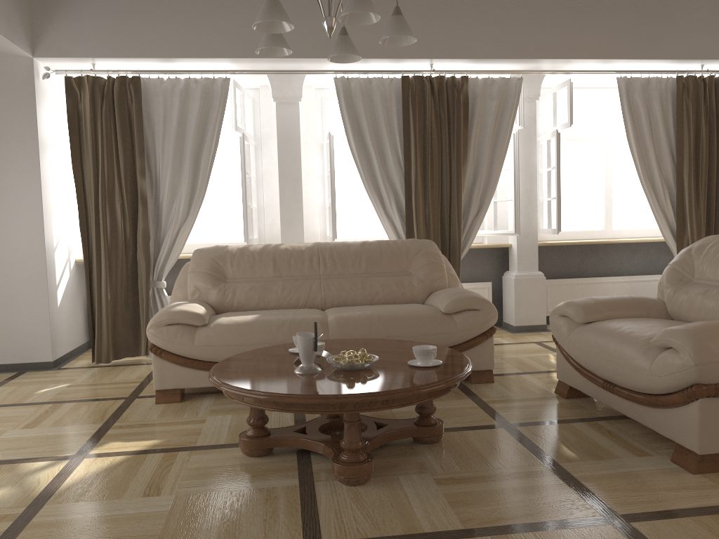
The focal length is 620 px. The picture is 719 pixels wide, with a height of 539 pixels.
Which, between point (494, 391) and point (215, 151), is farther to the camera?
point (215, 151)

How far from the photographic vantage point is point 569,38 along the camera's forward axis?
5030 millimetres

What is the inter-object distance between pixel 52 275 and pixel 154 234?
31.9 inches

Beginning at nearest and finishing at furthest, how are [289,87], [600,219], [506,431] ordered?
[506,431] → [289,87] → [600,219]

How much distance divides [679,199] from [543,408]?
9.89 ft

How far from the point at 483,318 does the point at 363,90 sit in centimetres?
224

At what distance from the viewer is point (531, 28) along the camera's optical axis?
499 cm

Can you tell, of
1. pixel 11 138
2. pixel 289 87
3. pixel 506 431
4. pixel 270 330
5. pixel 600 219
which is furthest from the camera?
pixel 600 219

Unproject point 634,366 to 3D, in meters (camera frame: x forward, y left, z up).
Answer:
(2.71, -1.20, -0.42)

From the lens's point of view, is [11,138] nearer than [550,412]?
No

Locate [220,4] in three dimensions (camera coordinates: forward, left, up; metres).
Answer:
(4.68, 1.04, 1.99)

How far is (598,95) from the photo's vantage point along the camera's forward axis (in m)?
6.14

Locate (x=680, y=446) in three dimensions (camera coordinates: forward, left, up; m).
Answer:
(2.52, -1.29, -0.71)

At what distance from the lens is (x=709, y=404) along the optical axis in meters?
2.38

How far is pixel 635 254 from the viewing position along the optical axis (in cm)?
618

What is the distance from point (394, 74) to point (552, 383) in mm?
2741

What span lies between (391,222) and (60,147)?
2746 mm

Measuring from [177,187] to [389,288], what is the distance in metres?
1.94

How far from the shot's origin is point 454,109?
5063 mm

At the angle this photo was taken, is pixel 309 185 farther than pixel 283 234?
Yes

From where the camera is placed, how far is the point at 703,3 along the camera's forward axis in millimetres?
5154

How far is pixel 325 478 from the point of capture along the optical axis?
8.10 feet

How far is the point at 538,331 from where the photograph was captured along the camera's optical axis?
563 cm
